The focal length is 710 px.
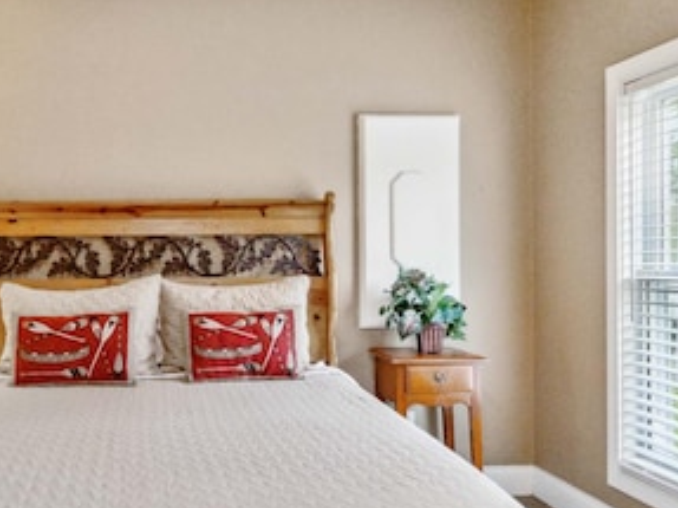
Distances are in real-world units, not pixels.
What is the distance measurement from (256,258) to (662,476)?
6.01ft

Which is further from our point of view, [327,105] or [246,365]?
[327,105]

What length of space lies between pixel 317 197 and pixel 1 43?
1.68 meters

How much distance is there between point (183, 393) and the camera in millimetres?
2494

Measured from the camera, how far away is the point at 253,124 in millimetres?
3481

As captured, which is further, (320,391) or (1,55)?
(1,55)

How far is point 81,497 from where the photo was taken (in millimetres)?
1398

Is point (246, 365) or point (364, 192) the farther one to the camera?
point (364, 192)

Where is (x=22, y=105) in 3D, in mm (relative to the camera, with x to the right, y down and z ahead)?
(-1502, -712, 3202)

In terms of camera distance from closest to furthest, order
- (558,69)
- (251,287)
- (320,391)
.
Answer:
(320,391) → (251,287) → (558,69)

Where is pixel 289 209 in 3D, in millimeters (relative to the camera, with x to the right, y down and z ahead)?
(-254, -210, 3439)

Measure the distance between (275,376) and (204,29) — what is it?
5.66 feet

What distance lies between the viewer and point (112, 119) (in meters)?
3.31

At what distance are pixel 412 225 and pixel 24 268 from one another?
1872 millimetres

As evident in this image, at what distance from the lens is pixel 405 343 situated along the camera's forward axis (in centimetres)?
362

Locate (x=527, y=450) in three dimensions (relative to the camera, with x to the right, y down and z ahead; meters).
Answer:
(0.90, 0.99, 3.79)

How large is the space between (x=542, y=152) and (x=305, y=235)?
122 cm

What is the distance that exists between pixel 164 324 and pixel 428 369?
1.18 m

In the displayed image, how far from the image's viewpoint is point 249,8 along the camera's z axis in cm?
349

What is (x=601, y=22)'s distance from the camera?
3.34 meters

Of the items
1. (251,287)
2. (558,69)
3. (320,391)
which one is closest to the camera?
(320,391)

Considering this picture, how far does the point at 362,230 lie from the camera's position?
358cm

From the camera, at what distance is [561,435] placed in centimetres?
359
